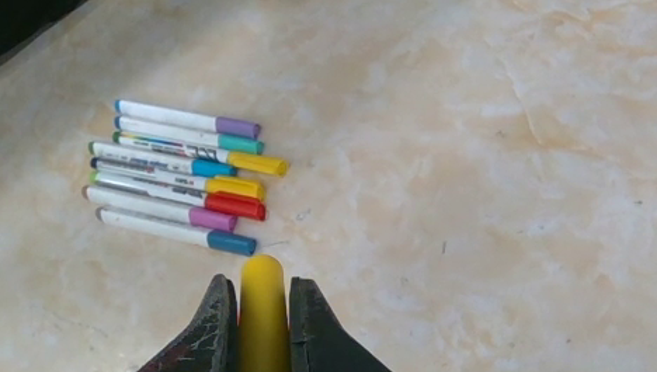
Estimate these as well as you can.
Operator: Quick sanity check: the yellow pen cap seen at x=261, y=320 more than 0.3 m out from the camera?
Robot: no
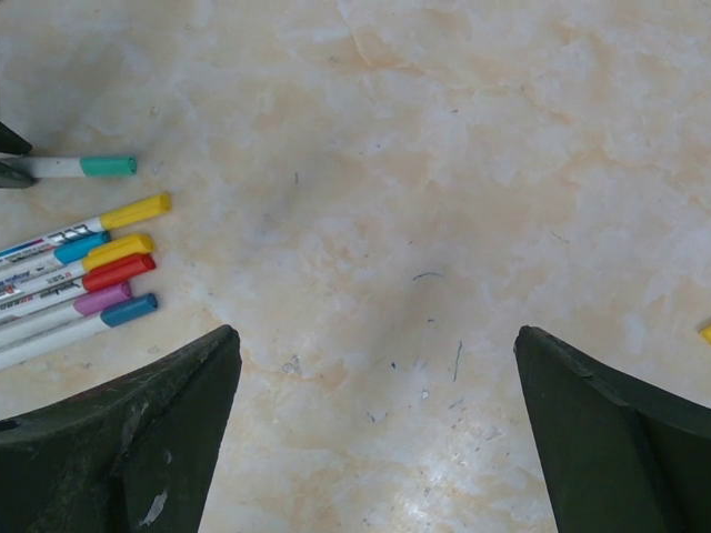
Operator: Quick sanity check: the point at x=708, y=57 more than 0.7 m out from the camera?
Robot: no
